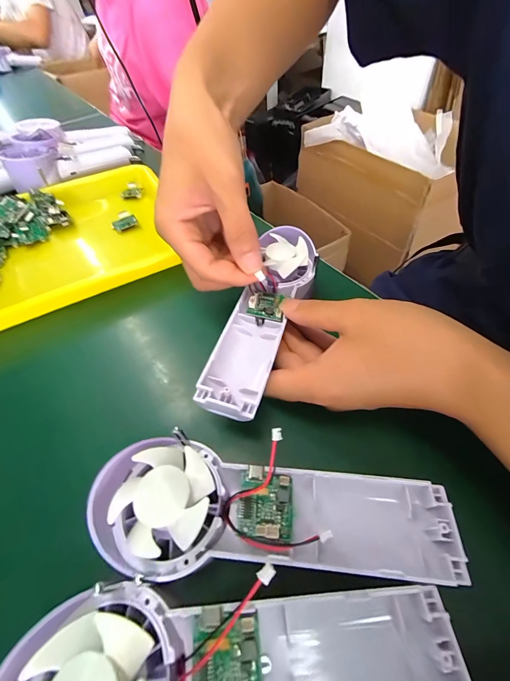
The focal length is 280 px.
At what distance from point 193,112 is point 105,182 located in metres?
0.309

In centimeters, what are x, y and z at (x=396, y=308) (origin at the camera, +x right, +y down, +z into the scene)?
(8.4, -1.9, 16.7)

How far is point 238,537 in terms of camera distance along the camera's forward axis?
140 millimetres

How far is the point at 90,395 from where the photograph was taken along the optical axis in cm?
49.3

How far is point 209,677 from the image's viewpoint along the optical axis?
0.115 m

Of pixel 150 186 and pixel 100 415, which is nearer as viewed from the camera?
pixel 150 186

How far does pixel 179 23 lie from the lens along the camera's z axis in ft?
2.144

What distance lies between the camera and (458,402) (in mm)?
147

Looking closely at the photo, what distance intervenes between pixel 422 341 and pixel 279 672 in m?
0.164

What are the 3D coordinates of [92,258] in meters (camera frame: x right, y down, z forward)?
(-0.199, -0.100, 0.345)

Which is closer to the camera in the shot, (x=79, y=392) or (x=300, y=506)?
(x=300, y=506)

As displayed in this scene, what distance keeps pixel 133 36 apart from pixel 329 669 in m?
1.011

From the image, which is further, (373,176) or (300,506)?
(373,176)

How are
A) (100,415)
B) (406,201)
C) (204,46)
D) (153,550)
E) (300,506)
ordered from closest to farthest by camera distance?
(153,550)
(300,506)
(204,46)
(100,415)
(406,201)

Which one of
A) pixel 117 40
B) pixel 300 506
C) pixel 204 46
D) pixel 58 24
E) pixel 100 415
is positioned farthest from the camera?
pixel 58 24

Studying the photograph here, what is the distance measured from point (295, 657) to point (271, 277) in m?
0.236

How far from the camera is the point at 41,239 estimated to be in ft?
1.169

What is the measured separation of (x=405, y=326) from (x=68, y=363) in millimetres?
543

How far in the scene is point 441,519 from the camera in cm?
14.0

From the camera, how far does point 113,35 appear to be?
0.653m

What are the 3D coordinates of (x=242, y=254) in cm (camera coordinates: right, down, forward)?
(-0.9, -6.0, 19.8)

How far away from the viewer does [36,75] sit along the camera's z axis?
3.582 ft

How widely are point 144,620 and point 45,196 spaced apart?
0.479m
